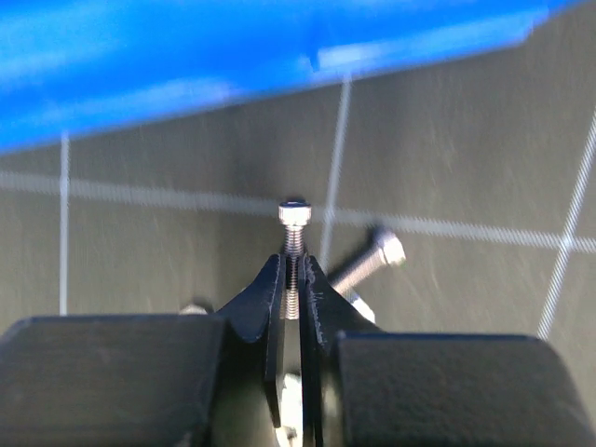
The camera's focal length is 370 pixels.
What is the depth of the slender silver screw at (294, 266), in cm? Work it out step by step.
Real span ≈ 4.8 cm
Edges: (294, 201), (294, 318)
Span in pixels = 318 − 201 = 117 px
Distance = focal length × real span ÷ span in pixels = 370 × 4.8 ÷ 117 = 15.2 cm
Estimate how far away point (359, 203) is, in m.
0.151
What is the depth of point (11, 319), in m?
0.156
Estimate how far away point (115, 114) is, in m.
0.131
